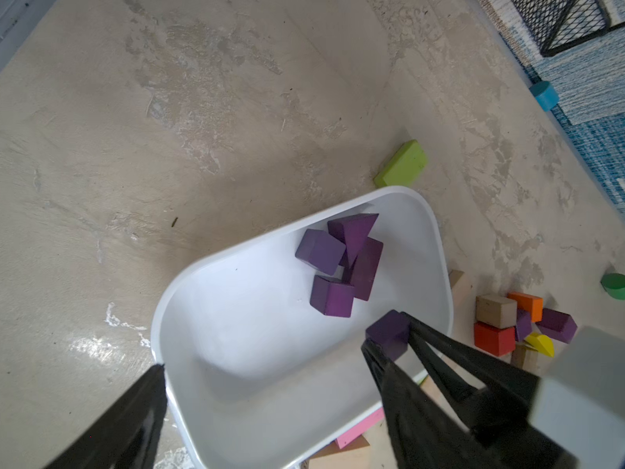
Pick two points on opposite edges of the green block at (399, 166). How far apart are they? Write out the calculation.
Physical size ≈ 3.4 cm
Opposite edges: (390, 158), (415, 180)
Apparent size = √((415 - 390)² + (180 - 158)²) = 33 px
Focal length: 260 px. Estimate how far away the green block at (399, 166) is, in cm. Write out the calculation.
Distance from the camera = focal length · physical size / apparent size = 260 · 3.4 / 33 = 26.8 cm
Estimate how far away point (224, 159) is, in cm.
22.9
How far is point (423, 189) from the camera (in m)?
0.300
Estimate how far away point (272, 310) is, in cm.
24.8
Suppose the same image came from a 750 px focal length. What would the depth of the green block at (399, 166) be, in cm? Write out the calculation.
Distance from the camera = focal length · physical size / apparent size = 750 · 3.4 / 33 = 77.3 cm
